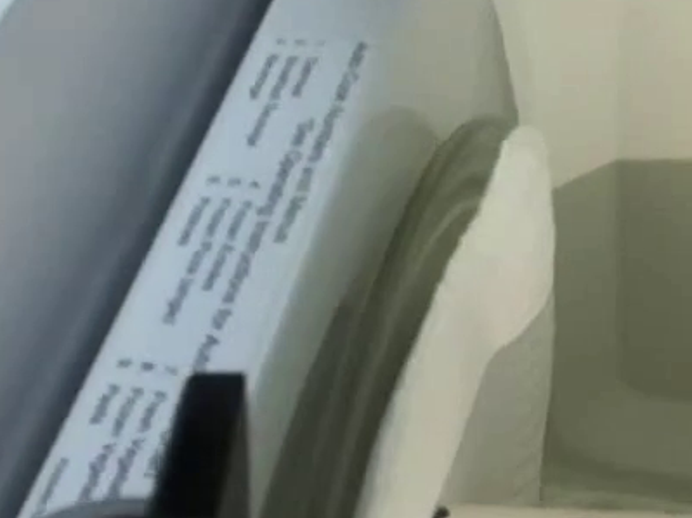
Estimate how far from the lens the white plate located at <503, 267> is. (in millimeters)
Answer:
306
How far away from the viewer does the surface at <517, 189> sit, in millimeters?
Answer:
296
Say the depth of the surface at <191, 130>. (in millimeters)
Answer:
283
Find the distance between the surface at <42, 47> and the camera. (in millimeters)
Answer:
222
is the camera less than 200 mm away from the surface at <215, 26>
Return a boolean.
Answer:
False
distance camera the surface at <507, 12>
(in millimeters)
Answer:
344
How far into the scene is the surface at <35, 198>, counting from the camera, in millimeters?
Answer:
224
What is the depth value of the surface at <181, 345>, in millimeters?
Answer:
215
